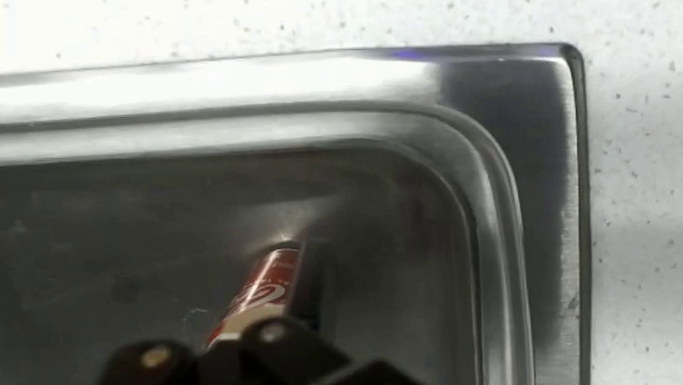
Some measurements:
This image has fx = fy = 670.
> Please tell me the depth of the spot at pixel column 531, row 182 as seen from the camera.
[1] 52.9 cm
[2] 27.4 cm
2
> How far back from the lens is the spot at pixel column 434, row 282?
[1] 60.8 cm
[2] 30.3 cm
2
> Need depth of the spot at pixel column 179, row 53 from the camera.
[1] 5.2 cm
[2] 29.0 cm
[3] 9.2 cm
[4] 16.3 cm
2
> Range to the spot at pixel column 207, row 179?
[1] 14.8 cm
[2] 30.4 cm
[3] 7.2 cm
2
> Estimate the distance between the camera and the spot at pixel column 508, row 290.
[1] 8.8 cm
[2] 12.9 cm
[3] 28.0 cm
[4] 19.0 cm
3
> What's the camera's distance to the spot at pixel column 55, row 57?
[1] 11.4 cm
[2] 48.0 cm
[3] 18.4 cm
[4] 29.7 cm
4
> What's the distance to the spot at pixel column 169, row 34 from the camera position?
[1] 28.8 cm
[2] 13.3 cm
1
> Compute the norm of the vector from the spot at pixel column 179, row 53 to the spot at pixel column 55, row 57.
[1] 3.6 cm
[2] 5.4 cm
2
